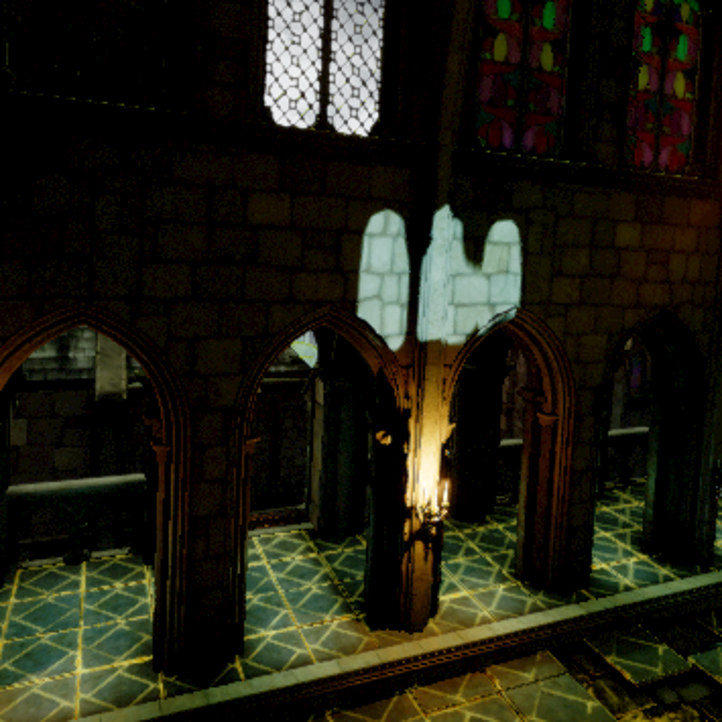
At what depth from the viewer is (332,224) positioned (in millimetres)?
8527

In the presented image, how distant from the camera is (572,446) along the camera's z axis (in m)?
10.7

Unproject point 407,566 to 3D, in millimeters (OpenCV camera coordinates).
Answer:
(726, 2911, 9905)

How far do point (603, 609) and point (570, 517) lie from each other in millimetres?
1398

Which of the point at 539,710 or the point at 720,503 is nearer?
the point at 539,710

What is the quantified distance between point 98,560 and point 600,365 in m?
9.10

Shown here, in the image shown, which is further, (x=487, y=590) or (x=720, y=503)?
(x=720, y=503)

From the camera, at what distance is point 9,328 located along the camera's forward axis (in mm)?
7476

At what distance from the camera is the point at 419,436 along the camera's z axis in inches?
374

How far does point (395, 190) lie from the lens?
8737mm

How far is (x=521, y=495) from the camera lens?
11.4 meters

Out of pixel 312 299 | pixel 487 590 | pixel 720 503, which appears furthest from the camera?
pixel 720 503

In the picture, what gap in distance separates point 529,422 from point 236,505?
16.3 feet

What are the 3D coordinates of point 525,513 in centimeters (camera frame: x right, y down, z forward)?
(283, 250, 1124)

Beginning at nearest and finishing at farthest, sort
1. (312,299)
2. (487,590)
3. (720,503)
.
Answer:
(312,299), (487,590), (720,503)

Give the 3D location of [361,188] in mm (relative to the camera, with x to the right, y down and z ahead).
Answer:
(21, -2365, 8561)

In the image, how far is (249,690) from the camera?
861cm

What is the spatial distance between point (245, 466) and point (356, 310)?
100 inches

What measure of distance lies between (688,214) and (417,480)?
6.55m

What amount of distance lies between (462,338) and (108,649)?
641 centimetres

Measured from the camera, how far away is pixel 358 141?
27.3 feet

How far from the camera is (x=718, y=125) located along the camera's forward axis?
34.8 feet
